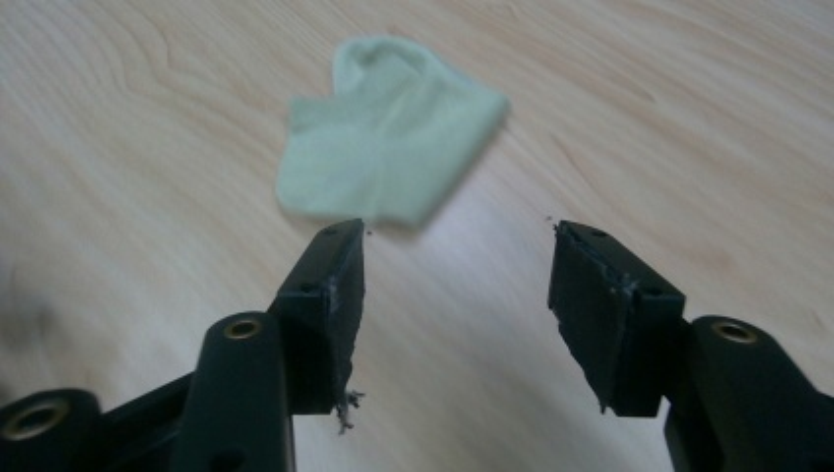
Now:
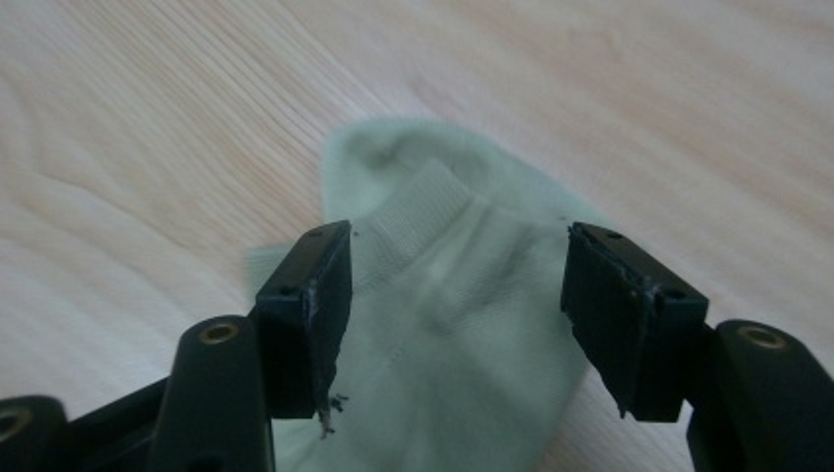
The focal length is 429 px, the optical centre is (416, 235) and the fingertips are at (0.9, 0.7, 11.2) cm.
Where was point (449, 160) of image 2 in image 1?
[406, 58]
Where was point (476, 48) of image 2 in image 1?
[430, 11]
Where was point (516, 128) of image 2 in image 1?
[449, 52]
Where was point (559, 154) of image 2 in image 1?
[473, 66]
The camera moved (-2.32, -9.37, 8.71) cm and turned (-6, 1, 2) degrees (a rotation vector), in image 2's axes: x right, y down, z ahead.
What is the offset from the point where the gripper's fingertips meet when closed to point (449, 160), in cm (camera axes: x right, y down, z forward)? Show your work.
Match in image 1: (406, 58)
Lens distortion: small
Corrected for the turn = (406, 58) rotated by (6, -1, -2) degrees = (390, 3)
Parallax in y = 3 − 160 = -157 px
Pixels from centre = 3 − 235 = -232 px
Depth = (focal length × move down − pixels from centre × move ahead) / parallax = (429 × (-9.37) − (-232) × 8.71) / (-157) = (-4019.73 − (-2020.72)) / (-157) = -1999.01 / (-157) = 12.7 cm
Right of the camera = (x − centre x) × depth / focal length = (449 − 416) × 12.7 / 429 = 1.0 cm
Down from the camera = (y − centre y) × depth / focal length = (160 − 235) × 12.7 / 429 = -2.2 cm
From the fingertips = (right, down, depth) − fingertips = (1.0, -2.2, 12.7) − (0.9, 0.7, 11.2) = (0.1, -2.9, 1.5) cm
Between the fingers? no
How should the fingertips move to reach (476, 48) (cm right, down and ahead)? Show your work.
Match in image 1: (430, 11)
Lens distortion: small
Corrected for the turn = (430, 11) rotated by (6, -1, -2) degrees = (414, -50)
Parallax in y = -50 − 48 = -98 px
Pixels from centre = -50 − 235 = -285 px
Depth = (focal length × move down − pixels from centre × move ahead) / parallax = (429 × (-9.37) − (-285) × 8.71) / (-98) = (-4019.73 − (-2482.35)) / (-98) = -1537.38 / (-98) = 15.7 cm
Right of the camera = (x − centre x) × depth / focal length = (476 − 416) × 15.7 / 429 = 2.2 cm
Down from the camera = (y − centre y) × depth / focal length = (48 − 235) × 15.7 / 429 = -6.8 cm
From the fingertips = (right, down, depth) − fingertips = (2.2, -6.8, 15.7) − (0.9, 0.7, 11.2) = (1.3, -7.5, 4.5) cm
Between the fingers? no
